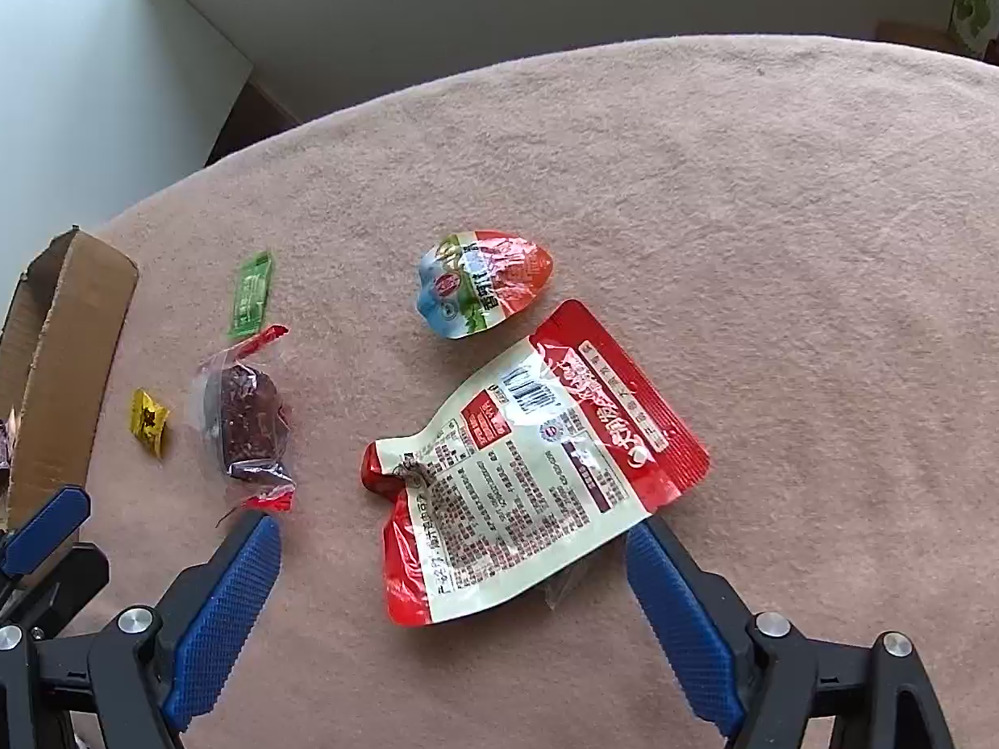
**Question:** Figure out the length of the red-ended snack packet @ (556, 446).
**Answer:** roughly 10.0 centimeters

